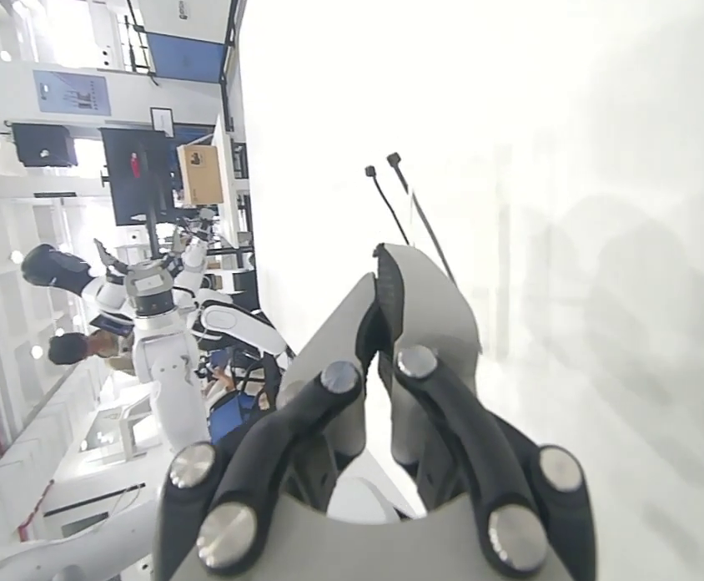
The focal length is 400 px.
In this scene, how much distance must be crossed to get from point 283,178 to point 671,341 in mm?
515

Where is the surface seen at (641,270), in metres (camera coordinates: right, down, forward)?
(0.085, -0.006, 0.101)

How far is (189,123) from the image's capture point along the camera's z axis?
5.312 m

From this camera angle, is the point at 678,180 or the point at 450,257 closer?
the point at 678,180

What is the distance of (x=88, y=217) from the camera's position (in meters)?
5.699

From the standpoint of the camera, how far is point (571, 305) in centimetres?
12.5

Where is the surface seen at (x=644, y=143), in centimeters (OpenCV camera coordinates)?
(8.3, -4.1, 9.6)

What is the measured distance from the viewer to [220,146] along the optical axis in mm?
1832

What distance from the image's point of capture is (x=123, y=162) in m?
4.172

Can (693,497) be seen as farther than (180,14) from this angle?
No

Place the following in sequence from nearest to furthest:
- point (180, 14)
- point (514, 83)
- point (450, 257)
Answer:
point (514, 83) < point (450, 257) < point (180, 14)

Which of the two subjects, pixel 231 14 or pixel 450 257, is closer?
pixel 450 257

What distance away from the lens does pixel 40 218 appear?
5.539 m

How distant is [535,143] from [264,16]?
0.560 meters

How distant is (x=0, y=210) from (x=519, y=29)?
280.51 inches

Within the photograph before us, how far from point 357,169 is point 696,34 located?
0.231 meters

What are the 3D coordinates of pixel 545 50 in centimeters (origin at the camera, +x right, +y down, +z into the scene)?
(7.0, -8.5, 12.3)

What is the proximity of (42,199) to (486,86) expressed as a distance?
701.2 cm

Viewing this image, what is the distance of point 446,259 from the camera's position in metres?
0.194

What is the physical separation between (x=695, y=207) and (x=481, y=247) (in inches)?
3.37

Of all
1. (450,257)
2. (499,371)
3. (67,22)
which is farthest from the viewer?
(67,22)

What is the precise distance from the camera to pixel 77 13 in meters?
4.892

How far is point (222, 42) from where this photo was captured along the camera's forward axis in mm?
4472
